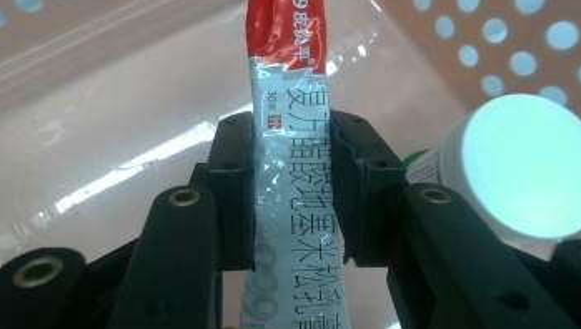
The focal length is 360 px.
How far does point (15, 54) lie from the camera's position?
5.60 inches

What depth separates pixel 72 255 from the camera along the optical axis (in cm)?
6.2

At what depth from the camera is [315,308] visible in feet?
0.291

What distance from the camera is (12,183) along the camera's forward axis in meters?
0.134

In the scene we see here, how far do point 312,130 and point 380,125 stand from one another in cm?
6.9

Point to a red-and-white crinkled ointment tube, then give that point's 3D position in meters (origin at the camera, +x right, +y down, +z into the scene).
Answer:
[293,158], at (0.001, -0.002, 0.096)

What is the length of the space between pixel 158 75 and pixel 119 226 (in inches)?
2.55

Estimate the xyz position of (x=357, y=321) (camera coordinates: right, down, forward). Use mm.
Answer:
(25, 59, 136)

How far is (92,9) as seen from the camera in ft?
0.481

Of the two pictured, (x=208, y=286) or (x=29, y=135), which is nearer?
(x=208, y=286)

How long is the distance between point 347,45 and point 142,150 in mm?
100

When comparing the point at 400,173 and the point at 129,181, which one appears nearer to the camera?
the point at 400,173

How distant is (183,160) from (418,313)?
0.104 metres

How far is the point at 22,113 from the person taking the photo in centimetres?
14.0

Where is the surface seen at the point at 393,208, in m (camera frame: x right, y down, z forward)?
(0.023, 0.010, 0.081)

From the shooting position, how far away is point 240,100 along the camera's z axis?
0.500ft

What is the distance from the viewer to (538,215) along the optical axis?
0.312 ft

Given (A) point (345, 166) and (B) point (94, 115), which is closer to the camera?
(A) point (345, 166)
